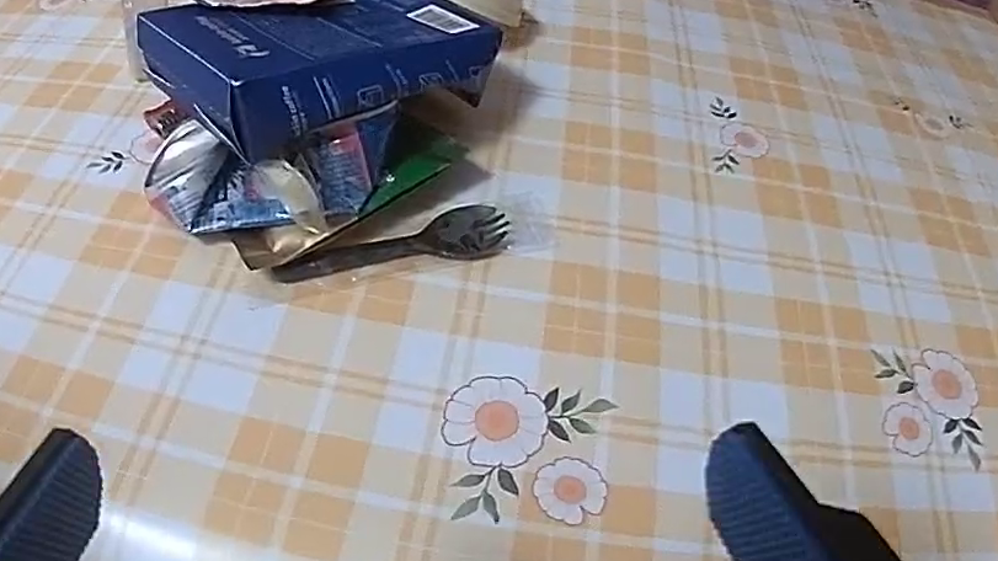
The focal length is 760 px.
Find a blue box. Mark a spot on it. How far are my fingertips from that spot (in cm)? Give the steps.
Where the fingertips would meet: at (412, 435), depth: about 12.9 cm
Blue box: at (266, 78), depth: about 30.1 cm
Forward = object depth - fingertip depth = 30.1 - 12.9 = 17.2 cm
Right of the fingertips: about -5.8 cm
Down from the fingertips: about -9.7 cm
Distance = sqrt(forward^2 + right^2 + down^2) = sqrt(17.2^2 + (-5.8)^2 + (-9.7)^2) = 20.6 cm
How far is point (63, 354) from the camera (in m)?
0.290
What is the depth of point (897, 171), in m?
0.382
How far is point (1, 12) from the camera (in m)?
0.498
